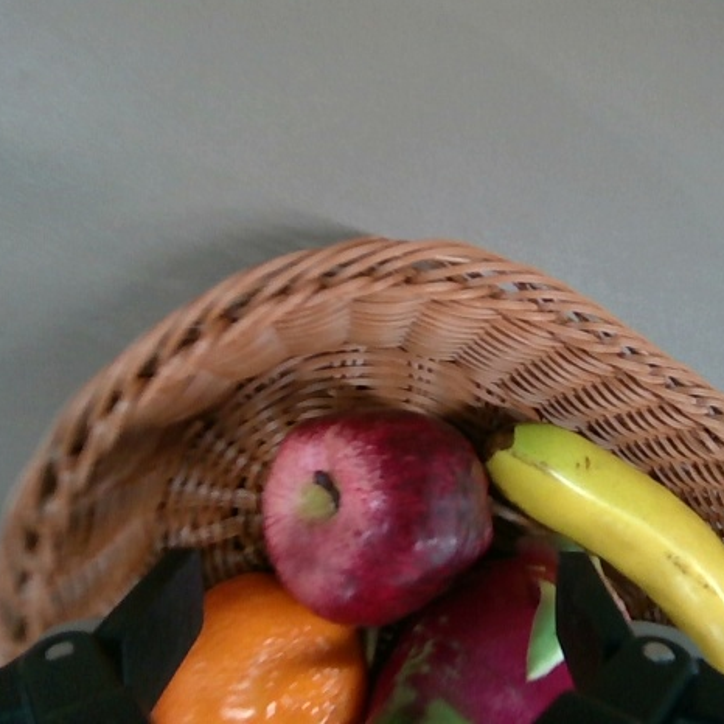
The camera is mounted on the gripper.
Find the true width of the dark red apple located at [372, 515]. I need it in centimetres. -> 7.7 centimetres
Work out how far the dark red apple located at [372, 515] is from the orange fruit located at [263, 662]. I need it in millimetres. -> 61 millimetres
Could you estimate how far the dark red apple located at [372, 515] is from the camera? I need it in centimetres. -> 17.8 centimetres
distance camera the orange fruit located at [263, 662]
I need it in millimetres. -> 187 millimetres
